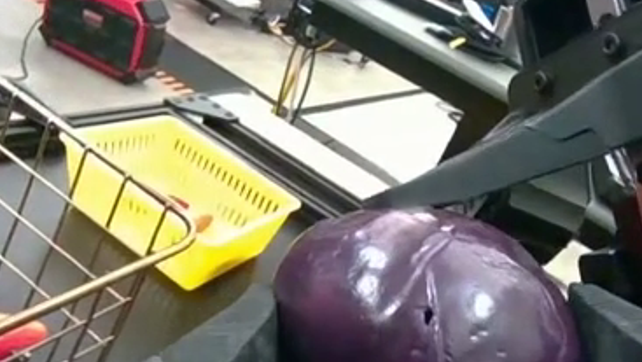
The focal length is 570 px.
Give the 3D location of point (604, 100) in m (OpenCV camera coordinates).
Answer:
(0.061, -0.018, 0.118)

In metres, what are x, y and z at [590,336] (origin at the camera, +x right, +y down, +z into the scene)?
(0.045, 0.026, 0.090)

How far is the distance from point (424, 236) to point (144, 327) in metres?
0.320

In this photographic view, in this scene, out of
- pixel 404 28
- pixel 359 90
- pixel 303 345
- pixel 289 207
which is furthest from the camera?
pixel 359 90

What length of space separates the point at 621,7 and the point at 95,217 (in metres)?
0.395

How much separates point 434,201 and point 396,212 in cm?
1.7

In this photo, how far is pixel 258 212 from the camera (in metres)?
0.482

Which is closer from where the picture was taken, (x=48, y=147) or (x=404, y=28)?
(x=48, y=147)

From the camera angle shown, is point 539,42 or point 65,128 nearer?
point 539,42

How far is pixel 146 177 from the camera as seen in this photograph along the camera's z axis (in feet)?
1.665

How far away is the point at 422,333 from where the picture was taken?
0.268 ft

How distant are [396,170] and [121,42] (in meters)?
1.426

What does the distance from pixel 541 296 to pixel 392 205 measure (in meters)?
0.035

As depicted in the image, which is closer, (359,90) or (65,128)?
(65,128)

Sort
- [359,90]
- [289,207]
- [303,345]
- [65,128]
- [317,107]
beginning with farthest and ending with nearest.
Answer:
[359,90] > [317,107] > [289,207] > [65,128] > [303,345]

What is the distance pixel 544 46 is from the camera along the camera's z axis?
0.542 feet

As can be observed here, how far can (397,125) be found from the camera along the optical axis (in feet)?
11.564

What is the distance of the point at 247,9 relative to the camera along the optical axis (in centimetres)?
416.9

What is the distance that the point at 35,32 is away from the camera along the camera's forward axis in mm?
2912

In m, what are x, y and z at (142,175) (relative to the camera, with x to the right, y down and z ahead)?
(-0.153, -0.004, 0.507)

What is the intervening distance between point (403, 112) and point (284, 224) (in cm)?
333.4

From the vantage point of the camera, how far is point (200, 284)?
420 mm

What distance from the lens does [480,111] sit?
0.815 m
